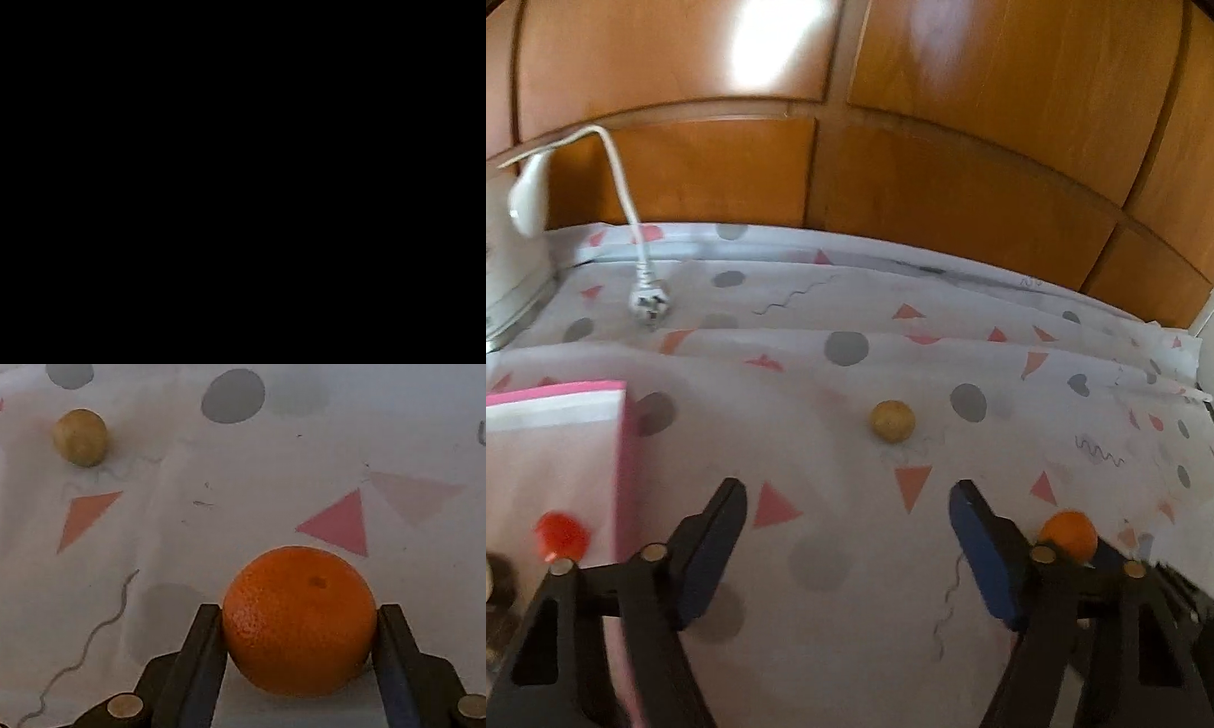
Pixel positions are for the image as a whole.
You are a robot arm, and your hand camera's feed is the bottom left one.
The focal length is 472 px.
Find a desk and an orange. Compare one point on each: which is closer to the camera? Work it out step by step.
Desk: pixel (462, 447), depth ≈ 17.3 cm
Orange: pixel (300, 621), depth ≈ 10.0 cm
Comparison: 10.0 < 17.3
Closer: orange
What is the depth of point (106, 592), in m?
0.153
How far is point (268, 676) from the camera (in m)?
0.103
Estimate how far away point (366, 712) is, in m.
0.115
